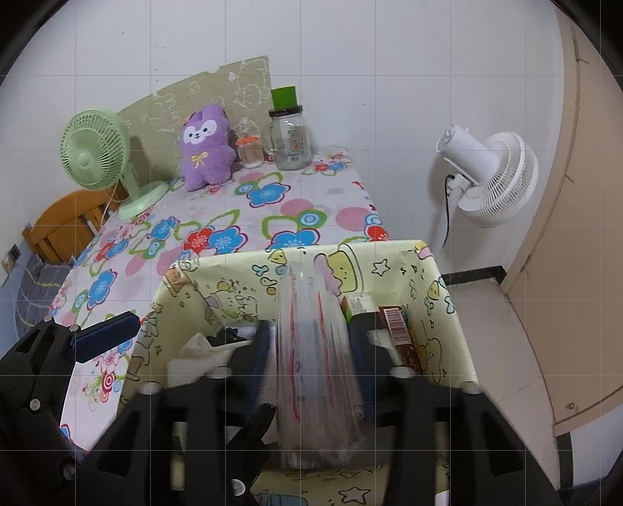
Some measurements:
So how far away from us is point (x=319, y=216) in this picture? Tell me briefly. The camera sees point (x=319, y=216) at a depth of 0.356 metres.
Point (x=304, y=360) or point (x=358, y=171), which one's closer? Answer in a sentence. In this photo, of point (x=358, y=171) and point (x=304, y=360), the one closer to the camera is point (x=304, y=360).
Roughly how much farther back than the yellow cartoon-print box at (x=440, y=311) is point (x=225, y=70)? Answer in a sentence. Point (x=225, y=70) is more remote from the camera than the yellow cartoon-print box at (x=440, y=311) by 0.295 metres.
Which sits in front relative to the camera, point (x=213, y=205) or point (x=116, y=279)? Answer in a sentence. Of point (x=213, y=205) and point (x=116, y=279), the one in front from the camera's view is point (x=116, y=279).
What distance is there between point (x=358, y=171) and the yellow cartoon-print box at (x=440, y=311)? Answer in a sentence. The distance of point (x=358, y=171) from the yellow cartoon-print box at (x=440, y=311) is about 0.608 metres.
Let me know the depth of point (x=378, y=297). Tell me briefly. Point (x=378, y=297) appears at a camera distance of 0.183 metres.
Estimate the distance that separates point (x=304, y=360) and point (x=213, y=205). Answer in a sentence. A string stretched from point (x=304, y=360) to point (x=213, y=205) would measure 0.411 metres.
